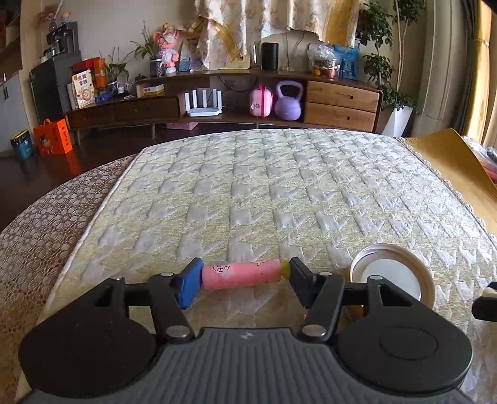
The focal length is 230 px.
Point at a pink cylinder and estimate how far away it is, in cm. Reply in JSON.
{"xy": [240, 275], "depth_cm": 13.4}
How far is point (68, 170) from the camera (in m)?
1.32
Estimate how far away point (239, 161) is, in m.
0.31
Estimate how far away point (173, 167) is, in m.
0.30
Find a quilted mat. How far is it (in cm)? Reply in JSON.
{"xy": [279, 186], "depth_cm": 26.7}
